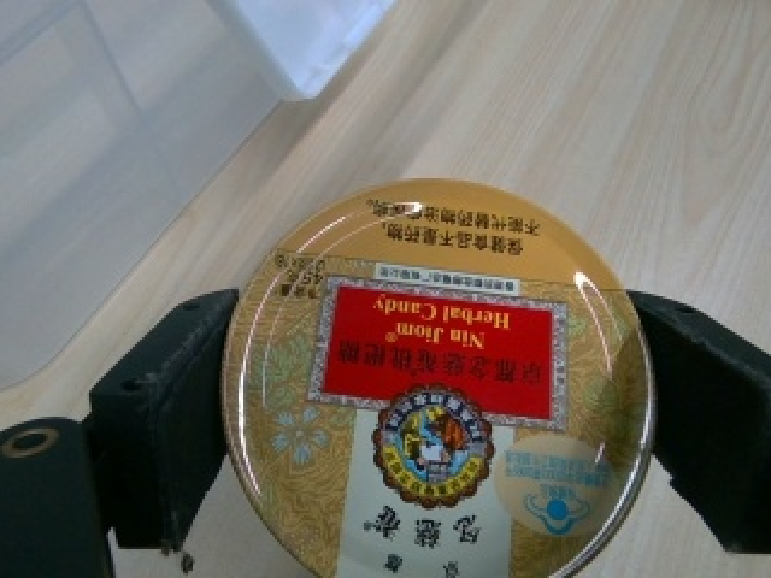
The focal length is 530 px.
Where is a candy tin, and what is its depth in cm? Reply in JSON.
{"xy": [437, 376], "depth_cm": 7.6}
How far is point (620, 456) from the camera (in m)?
0.074
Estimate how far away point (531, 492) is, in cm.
7.2
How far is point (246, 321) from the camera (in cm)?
7.9
